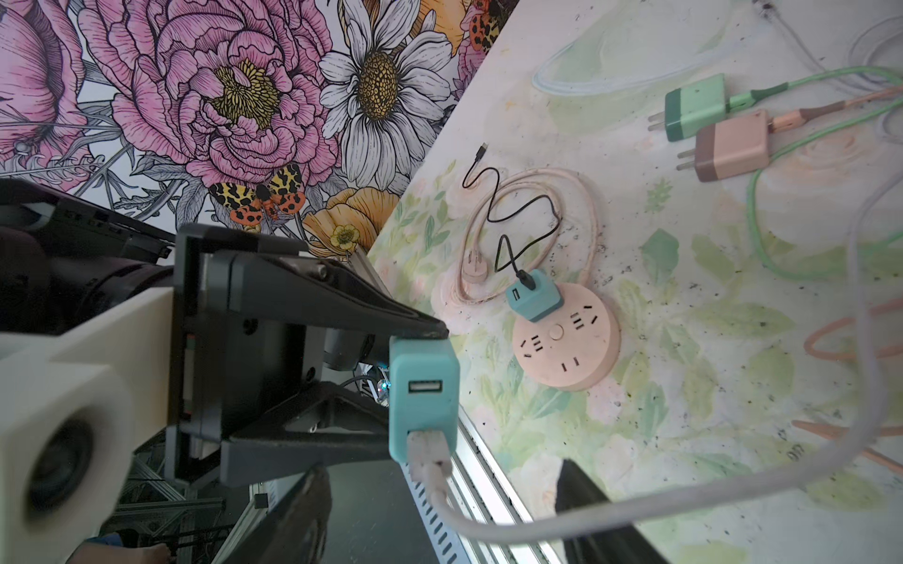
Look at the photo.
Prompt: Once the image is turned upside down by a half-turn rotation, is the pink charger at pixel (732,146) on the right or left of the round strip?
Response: left

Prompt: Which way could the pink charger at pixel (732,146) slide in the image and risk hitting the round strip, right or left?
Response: left

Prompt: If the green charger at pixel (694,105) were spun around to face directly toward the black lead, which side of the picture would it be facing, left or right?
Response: left

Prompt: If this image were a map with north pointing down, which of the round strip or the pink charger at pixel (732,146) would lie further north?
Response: the round strip

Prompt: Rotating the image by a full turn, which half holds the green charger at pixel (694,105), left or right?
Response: right

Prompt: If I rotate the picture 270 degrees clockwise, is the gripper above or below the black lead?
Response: below

